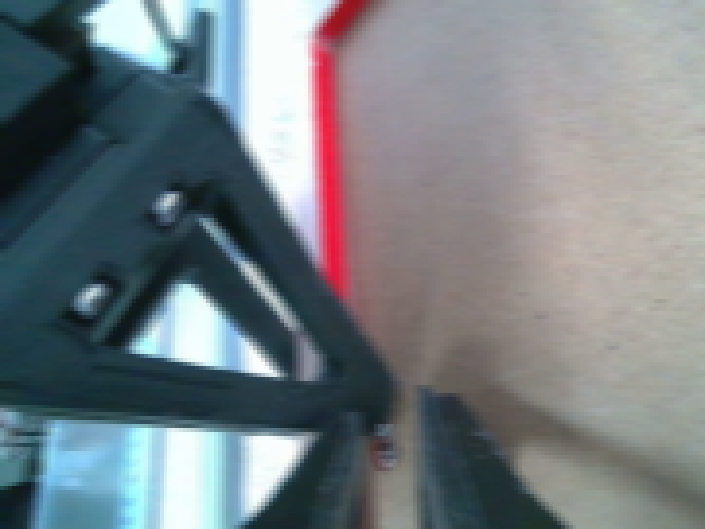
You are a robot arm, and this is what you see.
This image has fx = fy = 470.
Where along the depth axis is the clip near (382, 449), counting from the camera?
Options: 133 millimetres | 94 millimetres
133 millimetres
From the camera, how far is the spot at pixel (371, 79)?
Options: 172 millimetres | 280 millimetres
172 millimetres
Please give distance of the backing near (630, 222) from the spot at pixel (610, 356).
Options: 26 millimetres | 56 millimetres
26 millimetres
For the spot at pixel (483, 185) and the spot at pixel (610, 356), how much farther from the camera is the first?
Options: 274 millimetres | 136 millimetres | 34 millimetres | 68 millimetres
34 millimetres
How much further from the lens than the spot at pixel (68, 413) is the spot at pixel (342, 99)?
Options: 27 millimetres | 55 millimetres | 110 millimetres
110 millimetres
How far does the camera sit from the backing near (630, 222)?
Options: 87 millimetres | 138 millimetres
87 millimetres
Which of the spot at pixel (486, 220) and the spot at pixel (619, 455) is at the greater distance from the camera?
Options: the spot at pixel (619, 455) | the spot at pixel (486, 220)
the spot at pixel (486, 220)
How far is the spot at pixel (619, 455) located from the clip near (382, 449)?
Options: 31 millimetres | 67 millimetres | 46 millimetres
67 millimetres
